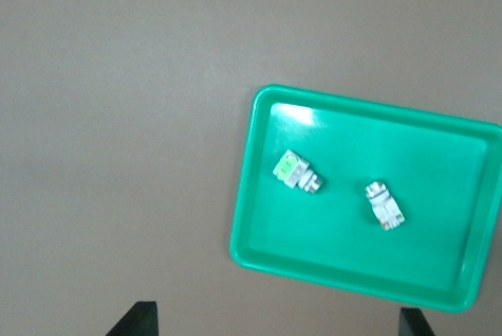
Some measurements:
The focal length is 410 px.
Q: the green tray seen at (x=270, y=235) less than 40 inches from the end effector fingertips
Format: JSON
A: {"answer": true}
